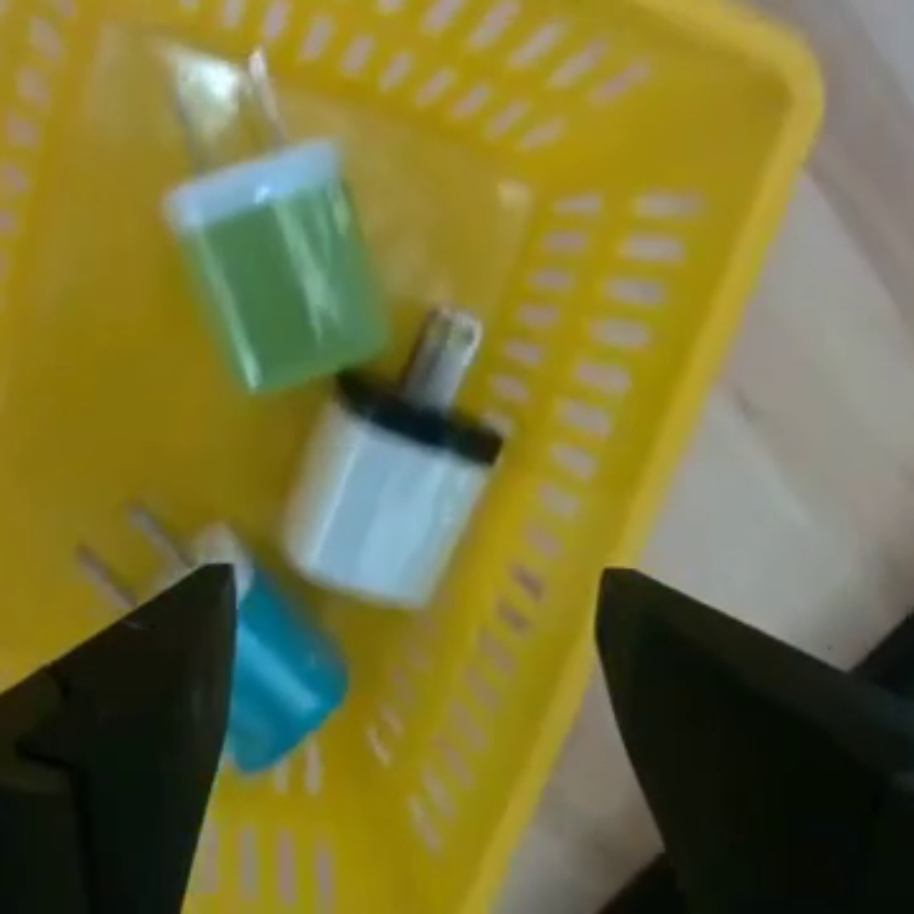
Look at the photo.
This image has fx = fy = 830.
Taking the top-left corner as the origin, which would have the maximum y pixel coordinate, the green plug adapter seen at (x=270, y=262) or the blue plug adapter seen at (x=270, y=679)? The blue plug adapter.
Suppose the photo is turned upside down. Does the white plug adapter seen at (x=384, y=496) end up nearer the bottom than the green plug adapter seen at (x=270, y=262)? No.
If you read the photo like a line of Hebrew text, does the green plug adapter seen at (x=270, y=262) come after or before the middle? After.
